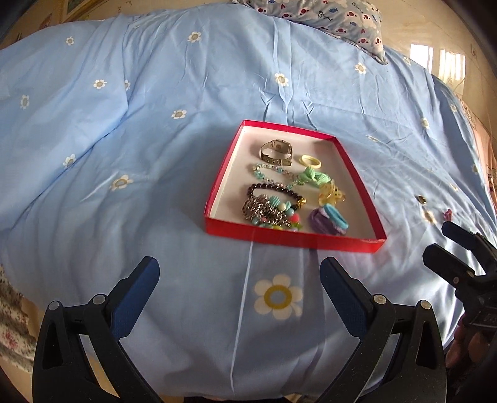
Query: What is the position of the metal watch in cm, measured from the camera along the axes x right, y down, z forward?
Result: (6.9, -9.9, 34.7)
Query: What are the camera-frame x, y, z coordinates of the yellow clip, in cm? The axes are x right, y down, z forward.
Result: (12.0, -1.4, 23.0)
